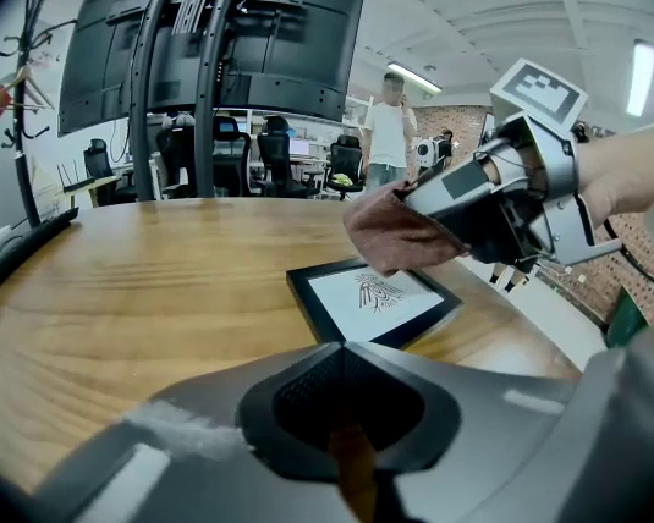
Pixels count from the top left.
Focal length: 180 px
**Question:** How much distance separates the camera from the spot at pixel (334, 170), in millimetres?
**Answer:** Close to 2481 millimetres.

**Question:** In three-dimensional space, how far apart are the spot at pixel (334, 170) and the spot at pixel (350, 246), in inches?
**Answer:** Approximately 101.3 inches.

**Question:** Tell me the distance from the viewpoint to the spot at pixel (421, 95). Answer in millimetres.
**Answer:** Around 2712 millimetres.

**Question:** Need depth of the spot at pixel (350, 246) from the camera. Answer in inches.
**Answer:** Roughly 10.5 inches from the viewpoint.

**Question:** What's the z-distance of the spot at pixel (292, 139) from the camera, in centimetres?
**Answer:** 235.2 centimetres, roughly.

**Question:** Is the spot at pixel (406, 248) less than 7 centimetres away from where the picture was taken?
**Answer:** nope

